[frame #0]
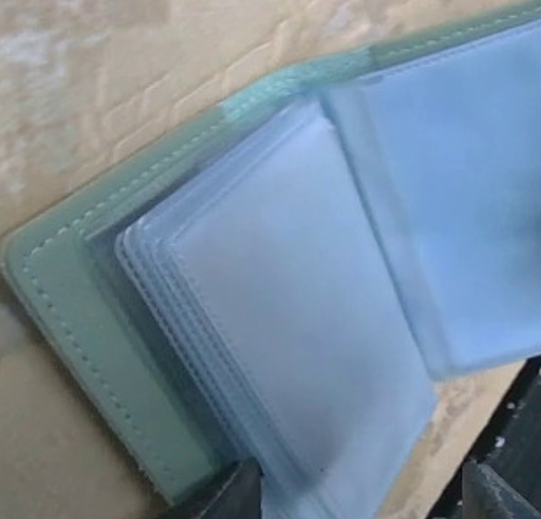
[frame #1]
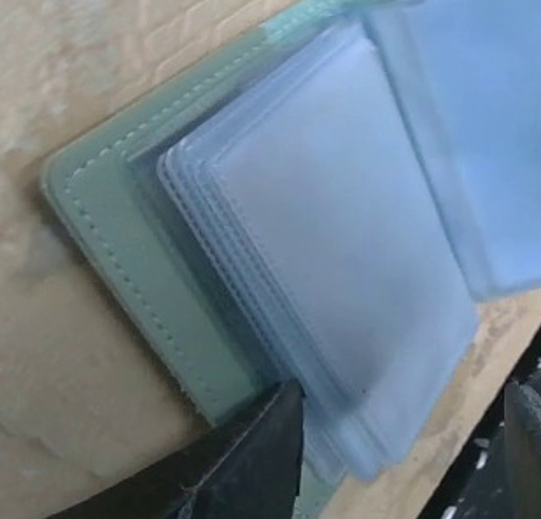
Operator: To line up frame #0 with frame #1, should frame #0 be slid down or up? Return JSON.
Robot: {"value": "up"}
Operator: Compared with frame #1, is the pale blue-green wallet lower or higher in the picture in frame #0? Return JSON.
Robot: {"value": "lower"}
